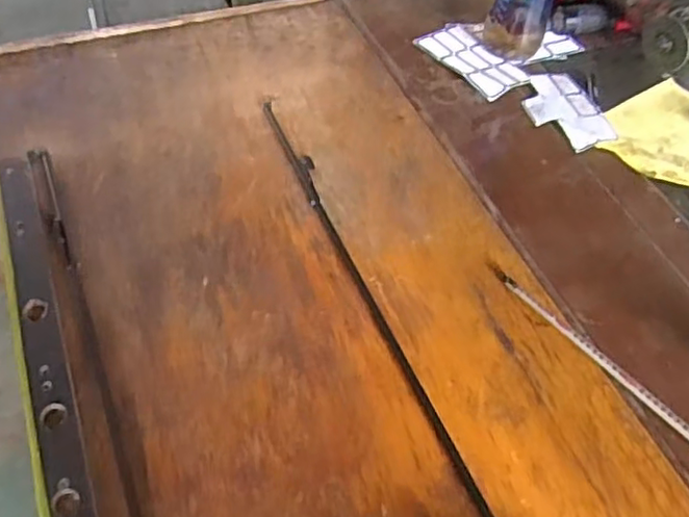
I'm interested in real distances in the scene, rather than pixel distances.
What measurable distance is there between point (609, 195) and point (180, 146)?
658 mm

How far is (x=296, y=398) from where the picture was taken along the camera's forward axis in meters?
0.782

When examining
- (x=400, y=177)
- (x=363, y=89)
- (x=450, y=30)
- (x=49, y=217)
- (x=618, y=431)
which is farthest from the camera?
(x=450, y=30)

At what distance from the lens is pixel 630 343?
843 mm

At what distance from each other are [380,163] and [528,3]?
42.9 centimetres

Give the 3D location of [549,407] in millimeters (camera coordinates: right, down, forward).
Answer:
(240, 175, 790)

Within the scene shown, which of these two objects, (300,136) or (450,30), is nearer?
(300,136)

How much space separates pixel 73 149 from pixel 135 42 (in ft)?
0.934

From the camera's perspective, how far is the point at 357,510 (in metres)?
0.708

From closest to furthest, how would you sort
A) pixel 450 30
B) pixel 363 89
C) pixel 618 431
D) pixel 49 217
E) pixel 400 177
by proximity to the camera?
pixel 618 431 → pixel 49 217 → pixel 400 177 → pixel 363 89 → pixel 450 30

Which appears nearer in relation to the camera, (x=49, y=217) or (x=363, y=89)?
(x=49, y=217)

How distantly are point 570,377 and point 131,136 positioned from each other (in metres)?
0.718

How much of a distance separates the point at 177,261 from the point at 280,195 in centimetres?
17.9

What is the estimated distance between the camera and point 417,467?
2.419ft

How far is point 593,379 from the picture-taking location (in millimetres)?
811

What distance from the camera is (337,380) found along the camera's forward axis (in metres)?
0.800

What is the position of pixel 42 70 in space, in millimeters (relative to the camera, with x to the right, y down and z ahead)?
(-486, -303, 1100)

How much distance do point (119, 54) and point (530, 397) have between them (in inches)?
34.16

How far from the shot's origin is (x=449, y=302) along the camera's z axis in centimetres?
87.5

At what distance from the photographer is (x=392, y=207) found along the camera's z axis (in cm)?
98.2

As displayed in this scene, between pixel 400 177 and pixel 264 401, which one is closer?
pixel 264 401

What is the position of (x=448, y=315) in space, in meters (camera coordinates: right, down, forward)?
(0.133, 0.073, 0.862)

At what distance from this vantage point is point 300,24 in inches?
49.19
